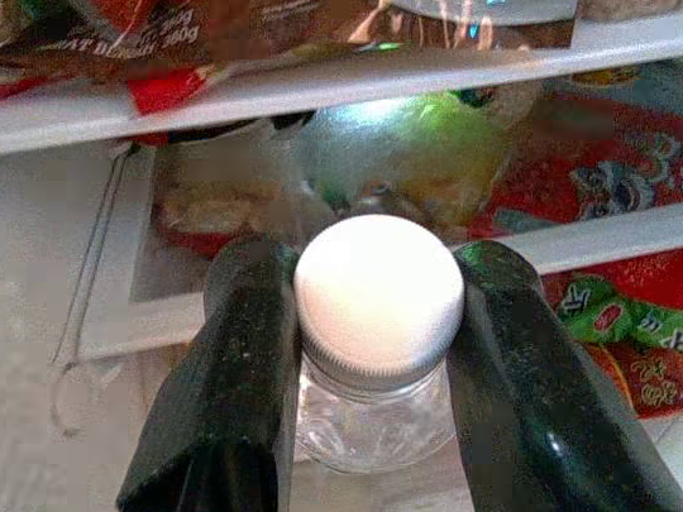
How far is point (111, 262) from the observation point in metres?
0.38

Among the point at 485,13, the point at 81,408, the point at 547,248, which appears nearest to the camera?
the point at 485,13

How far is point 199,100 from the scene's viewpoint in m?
0.21

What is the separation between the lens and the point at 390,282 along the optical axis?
0.09m

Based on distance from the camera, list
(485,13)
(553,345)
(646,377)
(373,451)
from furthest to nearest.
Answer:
(646,377) > (485,13) > (373,451) > (553,345)

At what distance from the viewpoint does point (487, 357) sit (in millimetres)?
70

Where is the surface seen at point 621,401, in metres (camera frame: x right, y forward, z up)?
(0.033, 0.062, -0.017)

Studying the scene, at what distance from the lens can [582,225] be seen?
401 mm

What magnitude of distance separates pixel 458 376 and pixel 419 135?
1.615ft

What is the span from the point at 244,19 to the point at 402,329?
16.5cm

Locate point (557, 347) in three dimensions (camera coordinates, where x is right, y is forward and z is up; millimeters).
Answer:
(28, 67, -12)

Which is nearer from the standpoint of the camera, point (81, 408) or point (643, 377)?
point (81, 408)

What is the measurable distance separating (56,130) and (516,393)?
21.6cm

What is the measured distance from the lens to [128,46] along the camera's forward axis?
0.21m

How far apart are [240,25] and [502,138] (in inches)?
15.30

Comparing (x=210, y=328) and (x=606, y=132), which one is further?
(x=606, y=132)

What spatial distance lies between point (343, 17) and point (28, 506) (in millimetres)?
279

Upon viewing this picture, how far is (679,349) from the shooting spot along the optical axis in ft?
1.55

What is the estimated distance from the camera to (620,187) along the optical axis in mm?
477

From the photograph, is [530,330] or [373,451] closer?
[530,330]

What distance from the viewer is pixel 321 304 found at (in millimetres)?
84

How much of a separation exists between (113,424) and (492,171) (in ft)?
1.30

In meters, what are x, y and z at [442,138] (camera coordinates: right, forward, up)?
(0.106, 0.543, 0.124)
